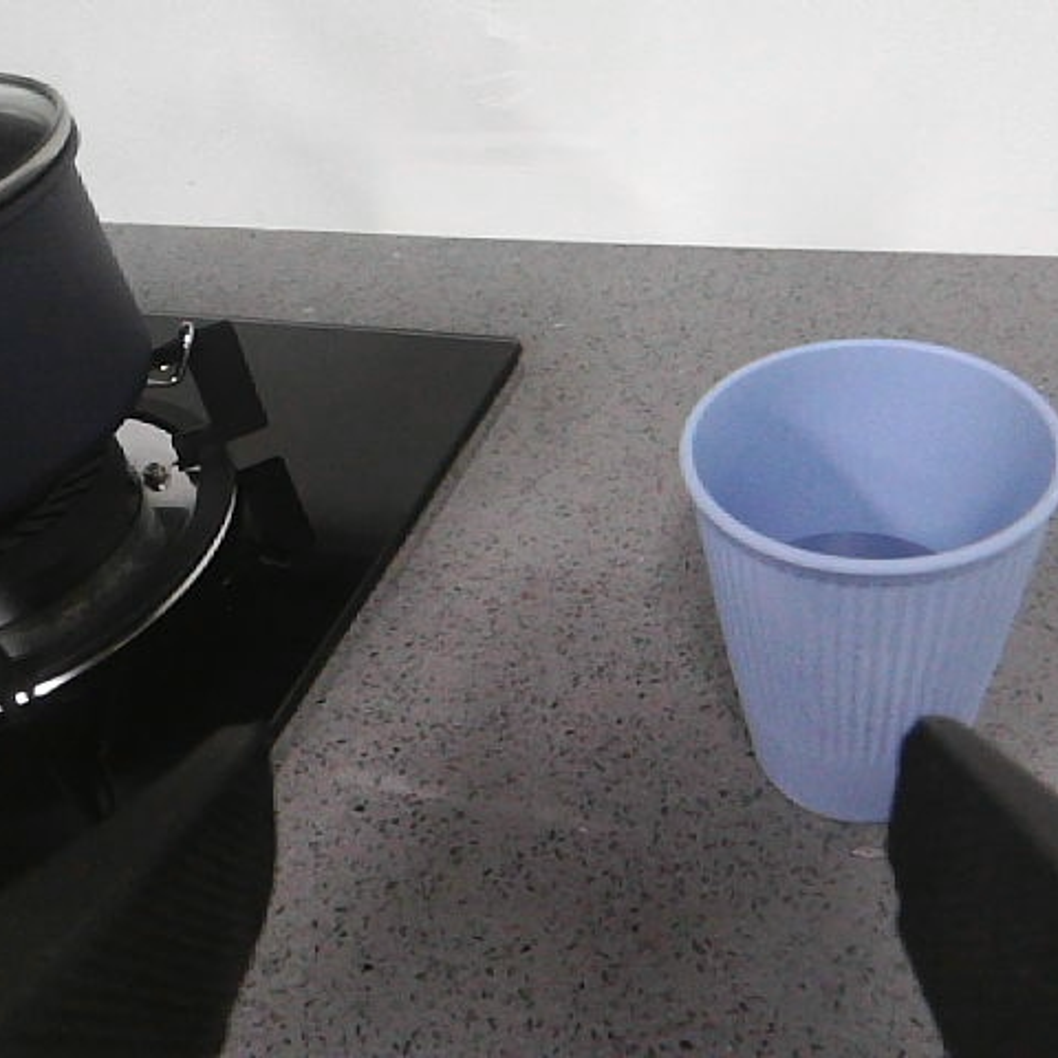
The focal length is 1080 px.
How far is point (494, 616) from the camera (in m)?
0.368
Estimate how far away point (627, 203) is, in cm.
54.3
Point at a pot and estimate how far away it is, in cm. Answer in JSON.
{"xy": [14, 329], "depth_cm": 31.2}
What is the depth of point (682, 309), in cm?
49.9
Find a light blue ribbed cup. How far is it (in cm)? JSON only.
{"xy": [878, 479], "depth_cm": 27.1}
